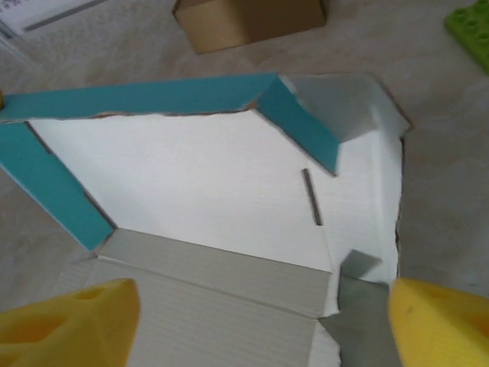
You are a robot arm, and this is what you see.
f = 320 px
To place the paper box seen at (236, 188) at the green toy brick seen at (485, 30), which direction across the image would it travel, left or right?
=> right
Moving forward 3 cm, would the gripper's fingertips stop short of the paper box seen at (236, 188)?
=> yes
For the paper box seen at (236, 188) to reach the green toy brick seen at (485, 30), which vertical direction in the image does it need to move?
=> up
Would the gripper's fingertips pass the green toy brick seen at (485, 30) on a forward move of 9 cm?
=> no
